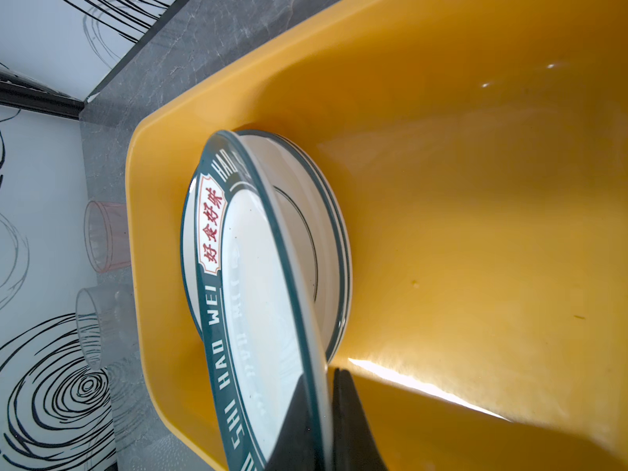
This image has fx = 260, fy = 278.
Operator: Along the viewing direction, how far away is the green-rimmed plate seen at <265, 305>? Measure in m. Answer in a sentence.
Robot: The green-rimmed plate seen at <265, 305> has a depth from the camera of 0.151 meters.
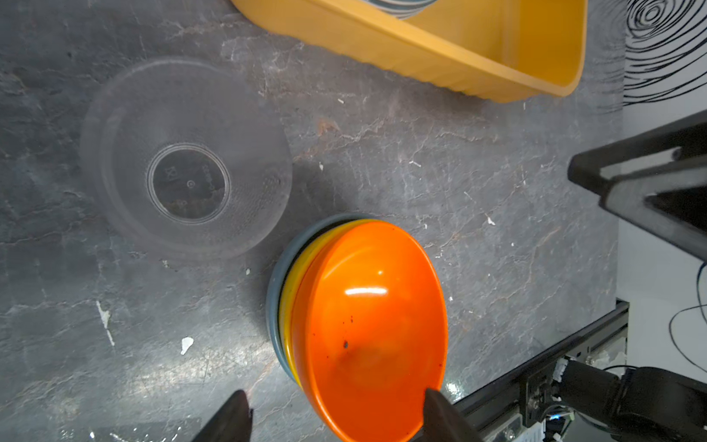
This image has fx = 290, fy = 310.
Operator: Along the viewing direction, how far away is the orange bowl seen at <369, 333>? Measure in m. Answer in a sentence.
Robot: The orange bowl seen at <369, 333> has a depth from the camera of 0.202 meters.
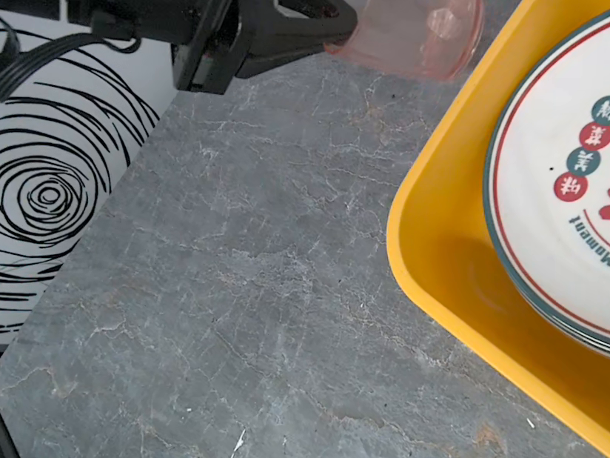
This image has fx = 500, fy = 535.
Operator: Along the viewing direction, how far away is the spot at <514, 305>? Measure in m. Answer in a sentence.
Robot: The spot at <514, 305> has a depth from the camera of 0.277 meters.
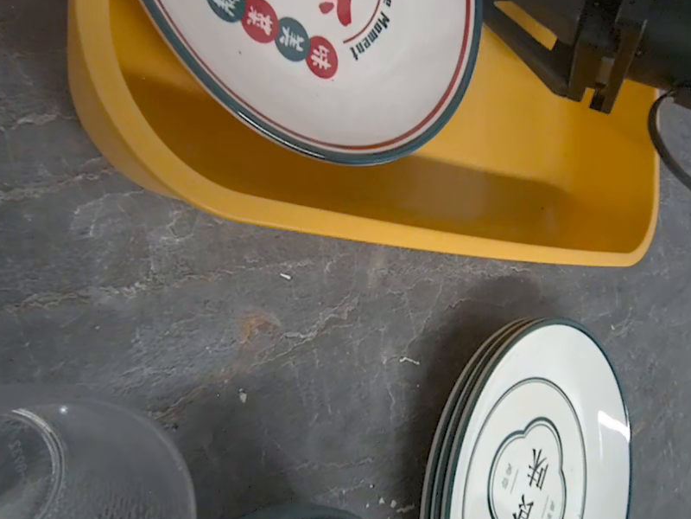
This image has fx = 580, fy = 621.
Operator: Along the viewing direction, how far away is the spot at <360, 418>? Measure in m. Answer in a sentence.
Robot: The spot at <360, 418> has a depth from the camera of 0.300 meters.
